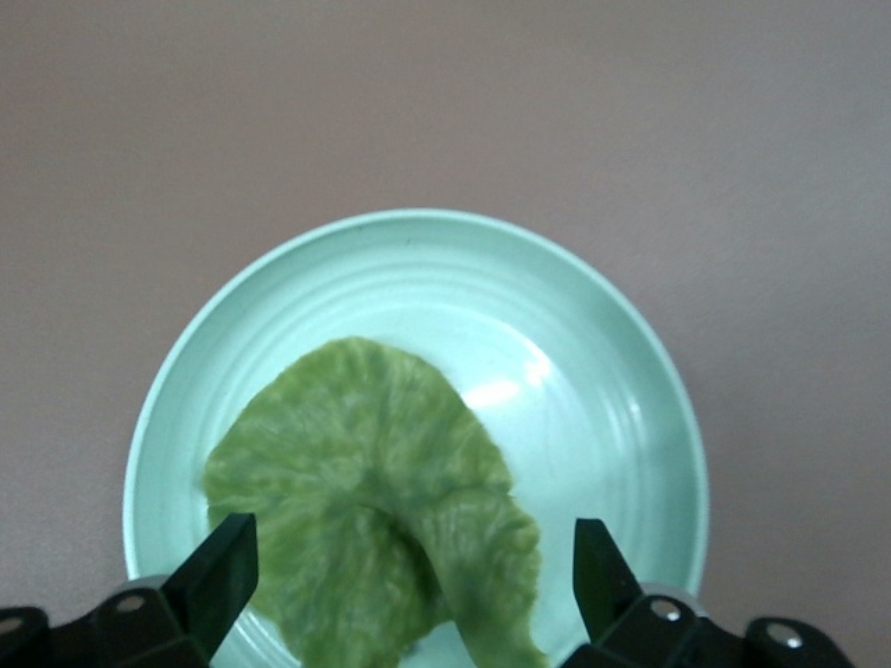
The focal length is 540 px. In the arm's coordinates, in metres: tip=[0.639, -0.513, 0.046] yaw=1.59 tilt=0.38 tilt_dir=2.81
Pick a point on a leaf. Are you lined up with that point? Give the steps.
Leaf: pixel (376, 501)
Going straight down, the gripper lands at: (411, 537)
Gap right in the image ≈ -0.012 m
Gap up in the image ≈ 0.012 m
Image right, in the arm's axes = (cos(yaw), sin(yaw)) = (cos(1.59), sin(1.59)) = (-0.019, 1.000)
Image up, in the arm's axes = (-sin(yaw), cos(yaw)) = (-1.000, -0.019)
Move = gap right × image right + gap up × image up = -0.012 × (-0.019, 1.000) + 0.012 × (-1.000, -0.019) = (-0.012, -0.012) m
New position = tip + move = (0.639, -0.513) + (-0.012, -0.012) = (0.627, -0.525) m
Length of the move = √((-0.012)² + (-0.012)²) = 0.017 m
Lined up (within 0.02 m)? 0.017 < 0.02, so yes
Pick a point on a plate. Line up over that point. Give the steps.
Plate: pixel (586, 348)
Going straight down, the gripper lands at: (411, 537)
Gap right in the image ≈ 0.072 m
Gap up in the image ≈ 0.071 m
Image right, in the arm's axes = (cos(yaw), sin(yaw)) = (cos(1.59), sin(1.59)) = (-0.019, 1.000)
Image up, in the arm's axes = (-sin(yaw), cos(yaw)) = (-1.000, -0.019)
Move = gap right × image right + gap up × image up = 0.072 × (-0.019, 1.000) + 0.071 × (-1.000, -0.019) = (-0.072, 0.071) m
New position = tip + move = (0.639, -0.513) + (-0.072, 0.071) = (0.567, -0.442) m
Length of the move = √((-0.072)² + 0.071²) = 0.101 m
Already lined up (within 0.02 m)? 0.101 ≥ 0.02, so no
